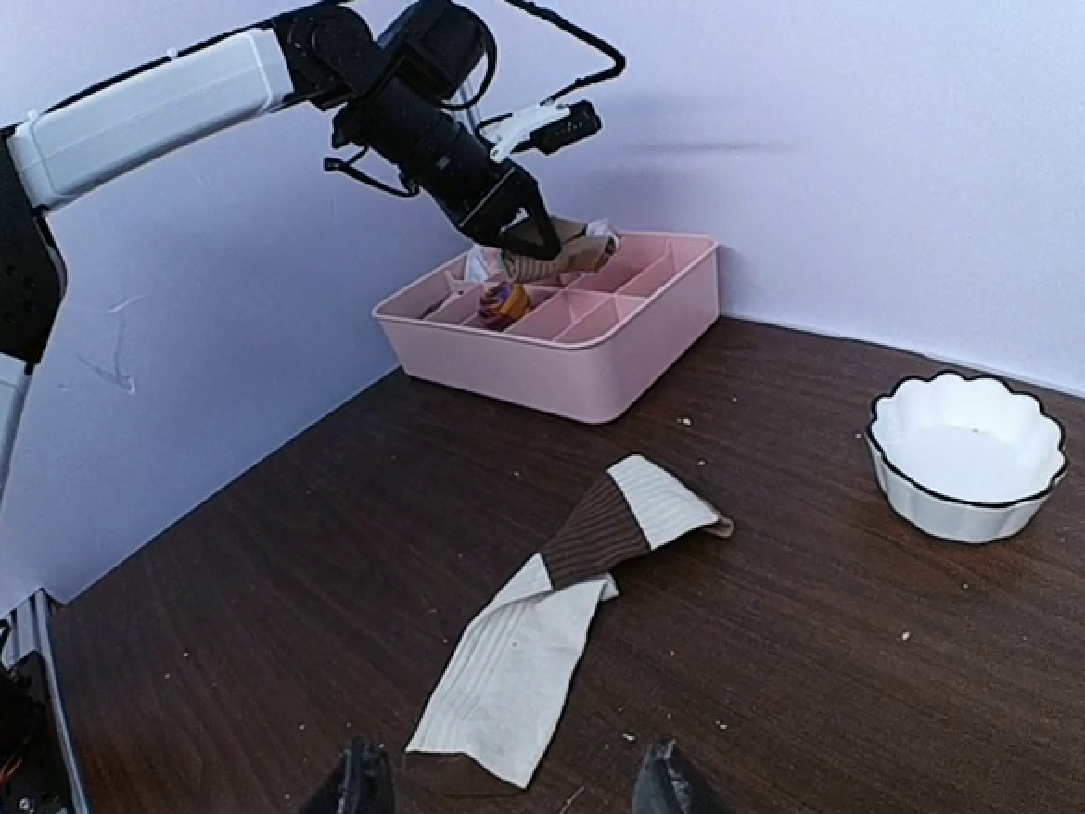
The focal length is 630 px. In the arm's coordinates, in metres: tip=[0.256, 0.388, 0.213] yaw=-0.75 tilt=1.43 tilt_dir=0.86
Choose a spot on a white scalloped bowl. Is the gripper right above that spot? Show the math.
White scalloped bowl: pixel (967, 449)
Spot straight below the gripper: below the picture
Error right in the picture ~ 0.277 m
Error up in the picture ~ 0.243 m
Picture right, in the arm's axes = (cos(yaw), sin(yaw)) = (cos(-0.75), sin(-0.75)) = (0.732, -0.682)
Picture up, in the arm's axes = (-sin(yaw), cos(yaw)) = (0.682, 0.732)
Move = error right * picture right + error up * picture up = 0.277 * (0.732, -0.682) + 0.243 * (0.682, 0.732) = (0.368, -0.011) m
New position = tip + move = (0.256, 0.388) + (0.368, -0.011) = (0.624, 0.377) m
Distance to move = sqrt(0.368**2 + (-0.011)**2) = 0.368 m
Lined up (within 0.02 m)? 0.368 >= 0.02, so no
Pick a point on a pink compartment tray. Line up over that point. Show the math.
Pink compartment tray: pixel (642, 319)
Spot straight below the gripper: below the picture
Error right in the picture ~ 0.082 m
Error up in the picture ~ 0.418 m
Picture right, in the arm's axes = (cos(yaw), sin(yaw)) = (cos(-0.75), sin(-0.75)) = (0.732, -0.682)
Picture up, in the arm's axes = (-sin(yaw), cos(yaw)) = (0.682, 0.732)
Move = error right * picture right + error up * picture up = 0.082 * (0.732, -0.682) + 0.418 * (0.682, 0.732) = (0.345, 0.250) m
New position = tip + move = (0.256, 0.388) + (0.345, 0.250) = (0.601, 0.638) m
Distance to move = sqrt(0.345**2 + 0.250**2) = 0.426 m
Lined up to begin with (within 0.02 m)? 0.426 >= 0.02, so no
